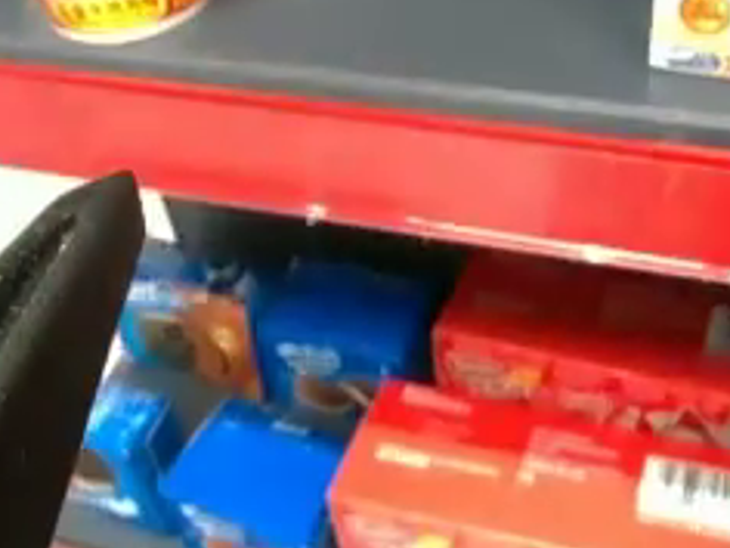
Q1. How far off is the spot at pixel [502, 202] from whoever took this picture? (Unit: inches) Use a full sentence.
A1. The estimated depth of the spot at pixel [502, 202] from the camera is 12.3 inches.

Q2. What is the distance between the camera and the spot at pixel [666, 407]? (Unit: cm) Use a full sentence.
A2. The estimated depth of the spot at pixel [666, 407] from the camera is 56.3 centimeters.

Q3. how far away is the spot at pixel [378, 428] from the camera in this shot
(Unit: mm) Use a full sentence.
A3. Measured from the camera, the spot at pixel [378, 428] is 574 millimeters away.

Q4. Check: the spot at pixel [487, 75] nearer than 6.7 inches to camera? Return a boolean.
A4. false

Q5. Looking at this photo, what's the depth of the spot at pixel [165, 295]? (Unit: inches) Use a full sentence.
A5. Measured from the camera, the spot at pixel [165, 295] is 29.7 inches away.

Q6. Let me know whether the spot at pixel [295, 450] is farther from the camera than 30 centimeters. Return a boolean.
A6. true

